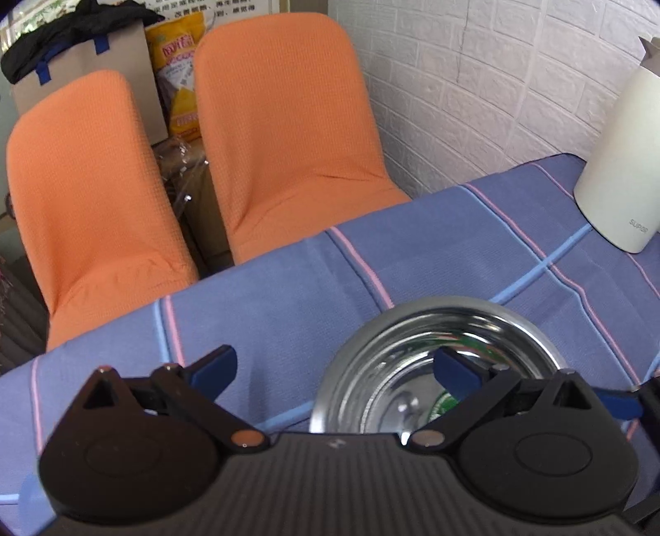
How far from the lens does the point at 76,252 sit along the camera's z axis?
45.3 cm

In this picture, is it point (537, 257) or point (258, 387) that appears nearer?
point (258, 387)

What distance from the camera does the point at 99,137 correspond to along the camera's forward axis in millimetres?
376

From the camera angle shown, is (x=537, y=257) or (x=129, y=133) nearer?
(x=537, y=257)

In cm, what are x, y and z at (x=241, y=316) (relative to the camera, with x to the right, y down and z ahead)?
(-6.8, 2.9, 20.1)

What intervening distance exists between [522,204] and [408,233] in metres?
0.149

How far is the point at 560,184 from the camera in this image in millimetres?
317

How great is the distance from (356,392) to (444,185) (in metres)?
0.678

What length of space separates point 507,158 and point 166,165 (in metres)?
0.818

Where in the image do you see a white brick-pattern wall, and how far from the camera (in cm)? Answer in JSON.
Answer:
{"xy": [474, 83], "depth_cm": 48.3}

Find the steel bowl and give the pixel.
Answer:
[406,367]

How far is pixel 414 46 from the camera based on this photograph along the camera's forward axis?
56.5cm

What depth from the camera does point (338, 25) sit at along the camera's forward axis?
51.0 centimetres

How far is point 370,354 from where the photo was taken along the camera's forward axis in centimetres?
14.6

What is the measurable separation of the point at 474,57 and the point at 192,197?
78.4cm

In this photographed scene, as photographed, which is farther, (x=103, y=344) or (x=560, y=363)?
(x=103, y=344)

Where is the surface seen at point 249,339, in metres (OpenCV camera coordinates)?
(-0.059, 0.043, 0.190)

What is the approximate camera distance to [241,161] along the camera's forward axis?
55.7cm

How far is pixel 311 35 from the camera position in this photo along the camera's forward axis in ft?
1.621
